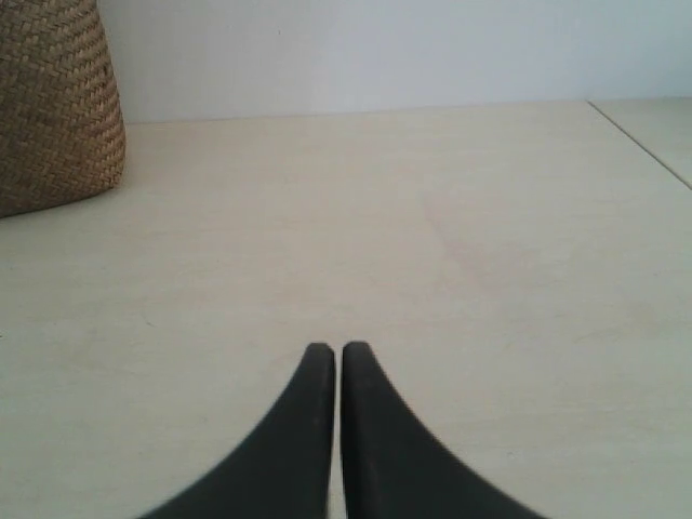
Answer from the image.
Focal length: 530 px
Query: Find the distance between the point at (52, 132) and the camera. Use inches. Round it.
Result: ~18 in
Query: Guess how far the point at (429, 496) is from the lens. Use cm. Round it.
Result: ~6 cm
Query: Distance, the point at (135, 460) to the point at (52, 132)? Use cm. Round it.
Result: ~30 cm
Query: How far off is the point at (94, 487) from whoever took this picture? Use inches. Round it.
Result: ~11 in
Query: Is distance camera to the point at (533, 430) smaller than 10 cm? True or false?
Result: false
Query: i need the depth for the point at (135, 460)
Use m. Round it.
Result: ~0.29 m
